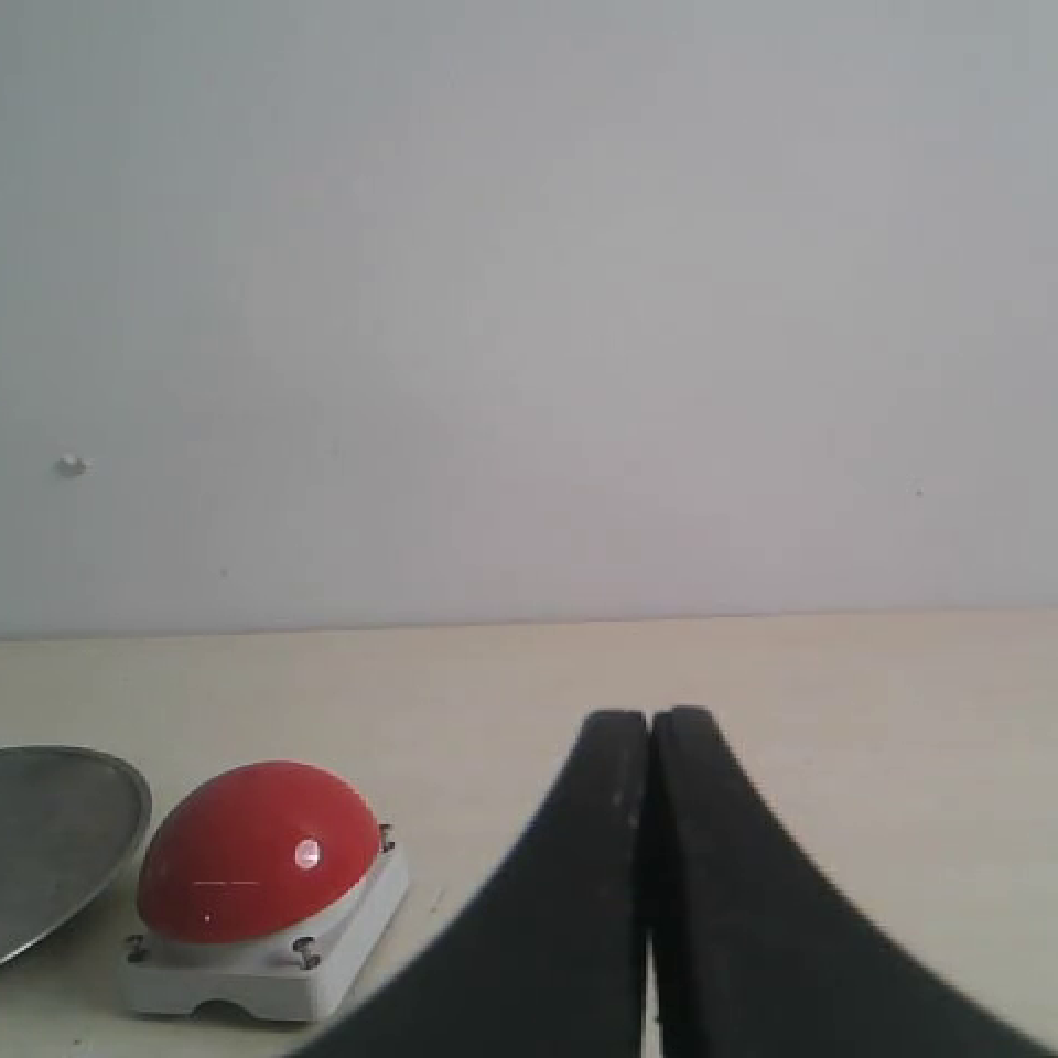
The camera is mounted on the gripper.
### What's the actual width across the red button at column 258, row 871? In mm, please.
95 mm, roughly.

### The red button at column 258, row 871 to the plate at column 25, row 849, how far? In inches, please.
Roughly 7.4 in in a straight line.

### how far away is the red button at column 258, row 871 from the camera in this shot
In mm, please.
Roughly 398 mm from the viewpoint.

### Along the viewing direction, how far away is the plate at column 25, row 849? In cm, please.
The plate at column 25, row 849 sits about 51.0 cm away.

